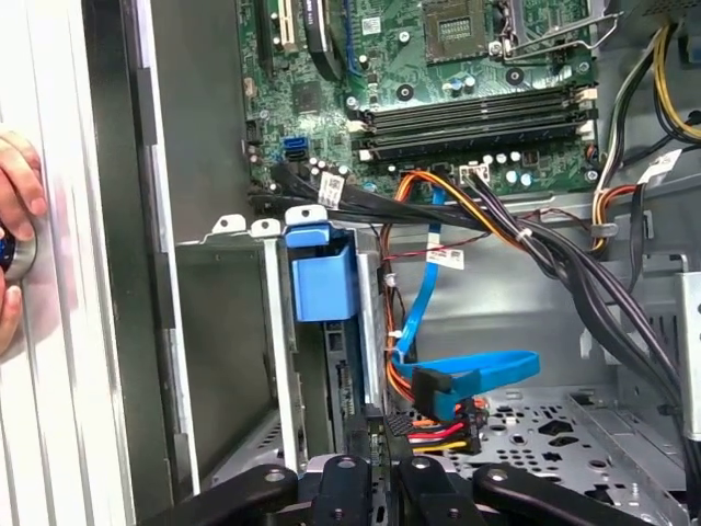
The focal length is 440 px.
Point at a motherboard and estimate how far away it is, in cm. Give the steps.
Location: (376, 90)
Edge pixels: (245, 97), (595, 97)
Size in the image = 595 - 245 = 350 px
True size ≈ 24.0 cm
Depth = focal length × true size / size in the image = 440 × 24.0 / 350 = 30.2 cm
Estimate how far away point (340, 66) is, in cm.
29.0
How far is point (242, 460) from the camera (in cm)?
22.1
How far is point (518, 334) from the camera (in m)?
0.319
